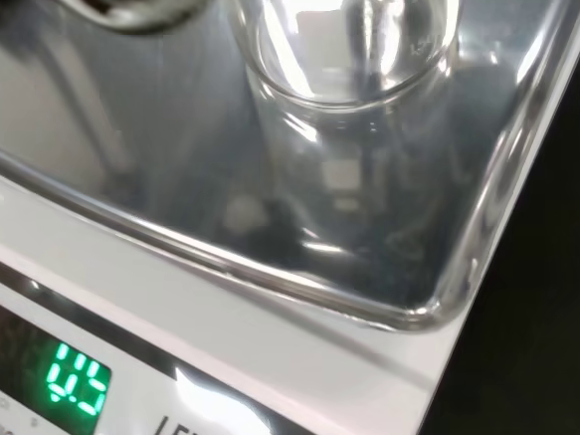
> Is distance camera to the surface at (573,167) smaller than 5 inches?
no
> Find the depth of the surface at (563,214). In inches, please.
8.5
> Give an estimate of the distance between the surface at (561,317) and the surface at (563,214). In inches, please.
1.5
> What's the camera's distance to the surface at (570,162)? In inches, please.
8.7
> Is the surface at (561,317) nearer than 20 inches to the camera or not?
yes
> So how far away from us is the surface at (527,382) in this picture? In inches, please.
7.7
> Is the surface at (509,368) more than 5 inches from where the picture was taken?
yes
